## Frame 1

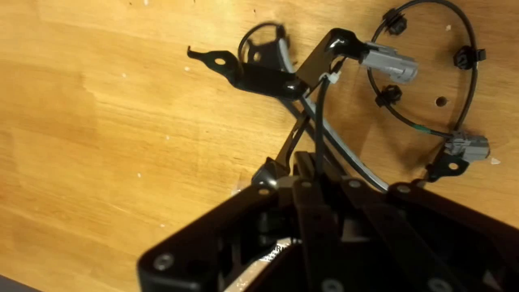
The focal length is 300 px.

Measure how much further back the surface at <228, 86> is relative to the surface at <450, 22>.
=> 3.0 inches
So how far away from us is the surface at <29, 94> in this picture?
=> 16.8 inches
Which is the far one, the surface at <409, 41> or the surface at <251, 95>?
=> the surface at <251, 95>
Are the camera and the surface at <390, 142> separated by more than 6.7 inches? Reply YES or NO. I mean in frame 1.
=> YES
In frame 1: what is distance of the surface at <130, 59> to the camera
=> 14.4 inches
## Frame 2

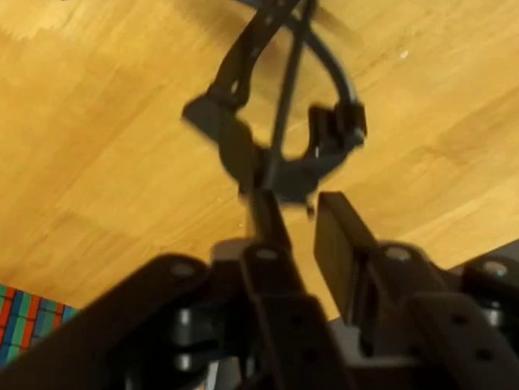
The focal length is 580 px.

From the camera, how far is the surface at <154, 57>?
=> 12.5 inches
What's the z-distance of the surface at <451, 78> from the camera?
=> 13.2 inches
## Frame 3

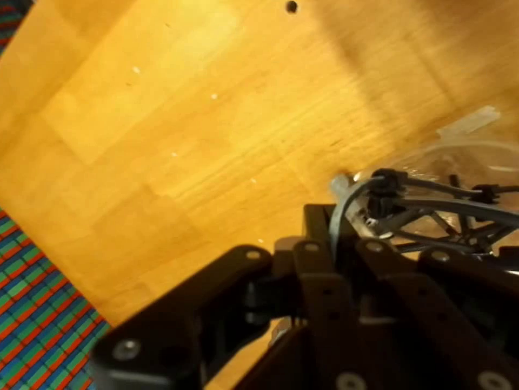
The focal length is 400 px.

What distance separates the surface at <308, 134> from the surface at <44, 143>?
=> 13.4 inches
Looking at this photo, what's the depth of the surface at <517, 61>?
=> 10.6 inches
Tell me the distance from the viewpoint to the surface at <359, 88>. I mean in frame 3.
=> 12.4 inches
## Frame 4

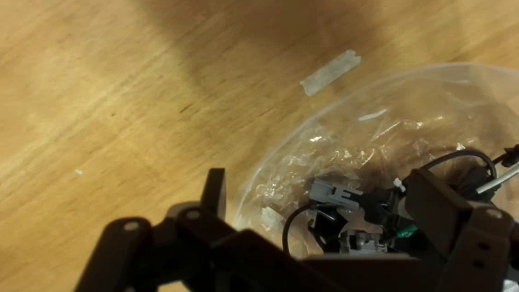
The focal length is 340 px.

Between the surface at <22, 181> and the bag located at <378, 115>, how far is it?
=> 10.6 inches
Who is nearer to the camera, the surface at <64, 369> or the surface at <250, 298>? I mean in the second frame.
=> the surface at <64, 369>
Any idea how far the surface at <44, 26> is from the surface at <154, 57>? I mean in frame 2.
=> 2.4 inches
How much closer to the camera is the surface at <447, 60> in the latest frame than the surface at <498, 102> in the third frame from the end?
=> 4.6 inches
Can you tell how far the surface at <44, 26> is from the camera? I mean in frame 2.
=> 11.7 inches
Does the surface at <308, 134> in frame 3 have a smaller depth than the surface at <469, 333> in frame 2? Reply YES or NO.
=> NO
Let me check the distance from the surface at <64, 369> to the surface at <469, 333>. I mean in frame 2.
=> 2.5 inches
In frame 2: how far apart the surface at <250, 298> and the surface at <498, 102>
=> 11.4 inches
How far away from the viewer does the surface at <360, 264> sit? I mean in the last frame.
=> 3.7 inches
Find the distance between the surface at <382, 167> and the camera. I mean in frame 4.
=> 10.8 inches
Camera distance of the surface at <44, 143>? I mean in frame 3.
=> 19.3 inches
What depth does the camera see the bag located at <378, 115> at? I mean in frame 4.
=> 9.9 inches
